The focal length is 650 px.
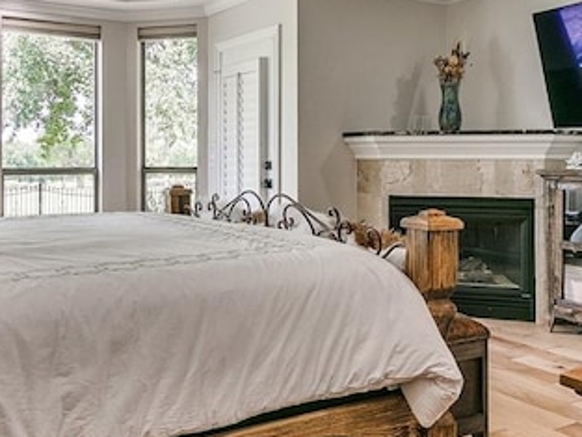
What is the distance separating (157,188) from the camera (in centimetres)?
603

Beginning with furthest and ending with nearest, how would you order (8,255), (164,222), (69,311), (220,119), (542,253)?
(220,119), (542,253), (164,222), (8,255), (69,311)

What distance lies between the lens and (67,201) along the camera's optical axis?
225 inches

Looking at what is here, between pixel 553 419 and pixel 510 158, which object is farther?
pixel 510 158

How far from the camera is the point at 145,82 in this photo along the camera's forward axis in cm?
590

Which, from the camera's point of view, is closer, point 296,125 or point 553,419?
point 553,419

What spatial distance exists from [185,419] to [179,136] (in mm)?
4499

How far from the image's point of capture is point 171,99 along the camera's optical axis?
5916 millimetres

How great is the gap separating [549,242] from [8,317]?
3737mm

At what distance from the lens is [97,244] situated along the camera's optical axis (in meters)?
2.19

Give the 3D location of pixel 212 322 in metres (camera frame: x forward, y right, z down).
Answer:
(1.75, -0.21, 0.27)

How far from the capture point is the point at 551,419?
2970mm

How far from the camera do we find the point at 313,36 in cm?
463

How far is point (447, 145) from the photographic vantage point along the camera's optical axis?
470 cm

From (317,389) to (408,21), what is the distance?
12.8ft

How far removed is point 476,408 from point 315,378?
866mm

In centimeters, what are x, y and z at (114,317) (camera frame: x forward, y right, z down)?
(161, -44, 24)

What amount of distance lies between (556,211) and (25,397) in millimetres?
3709

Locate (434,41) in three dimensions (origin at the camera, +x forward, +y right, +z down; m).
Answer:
(5.29, 1.16, -1.45)

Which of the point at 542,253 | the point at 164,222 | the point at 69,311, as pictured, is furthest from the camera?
the point at 542,253

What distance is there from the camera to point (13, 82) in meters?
5.37

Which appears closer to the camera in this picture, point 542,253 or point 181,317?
point 181,317

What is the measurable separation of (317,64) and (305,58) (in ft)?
0.33
